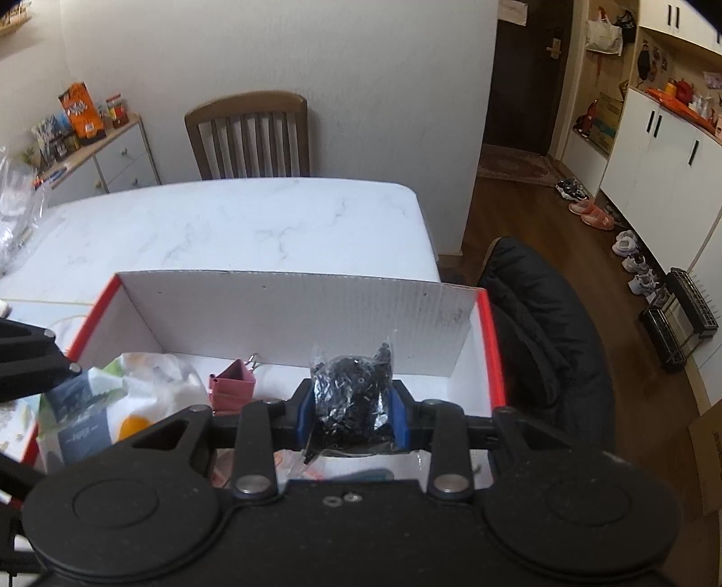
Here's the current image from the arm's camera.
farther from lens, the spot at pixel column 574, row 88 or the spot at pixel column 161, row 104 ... The spot at pixel column 574, row 88
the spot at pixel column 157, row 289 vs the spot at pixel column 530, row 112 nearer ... The spot at pixel column 157, row 289
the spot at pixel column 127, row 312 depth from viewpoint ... 235 mm
